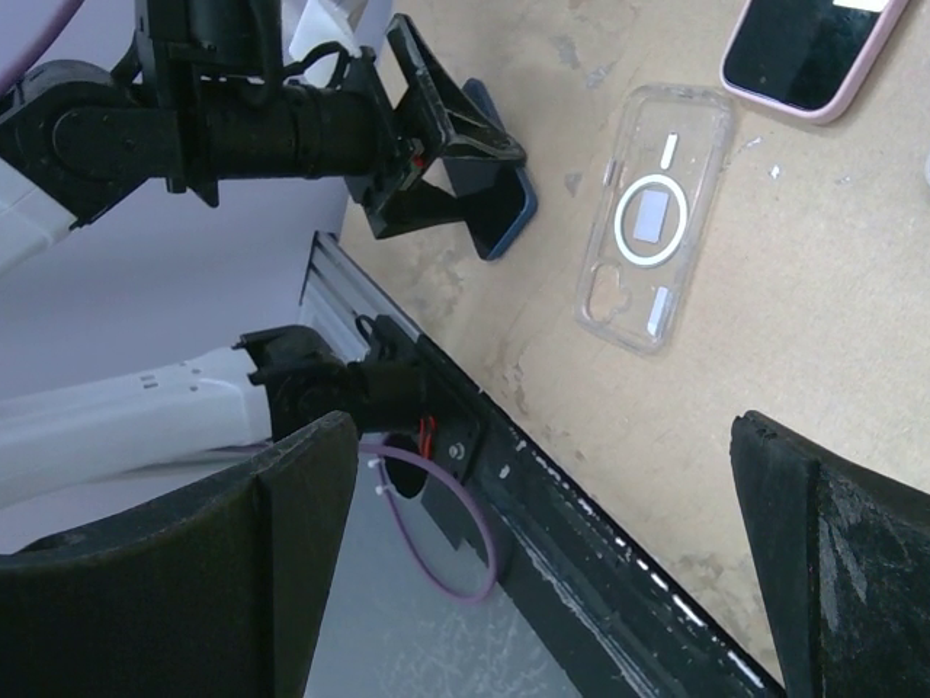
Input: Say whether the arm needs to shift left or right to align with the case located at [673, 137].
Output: right
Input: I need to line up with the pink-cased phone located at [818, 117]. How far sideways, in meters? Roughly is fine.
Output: right by 0.13
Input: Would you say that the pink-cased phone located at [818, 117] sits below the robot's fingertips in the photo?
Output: no
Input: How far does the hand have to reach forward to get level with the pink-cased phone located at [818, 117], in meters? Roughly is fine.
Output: 0.19
